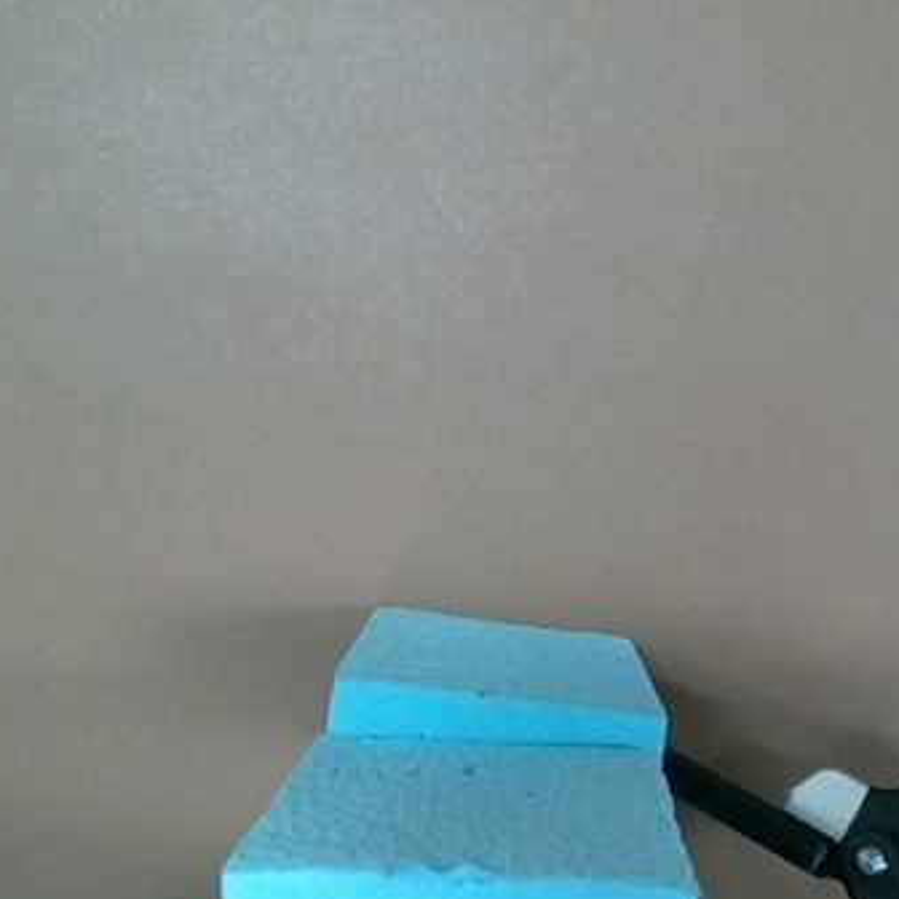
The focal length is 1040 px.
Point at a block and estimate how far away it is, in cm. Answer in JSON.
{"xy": [429, 675], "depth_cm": 17.8}
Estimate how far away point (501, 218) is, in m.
0.224
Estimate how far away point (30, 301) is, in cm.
22.3
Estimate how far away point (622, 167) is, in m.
0.223
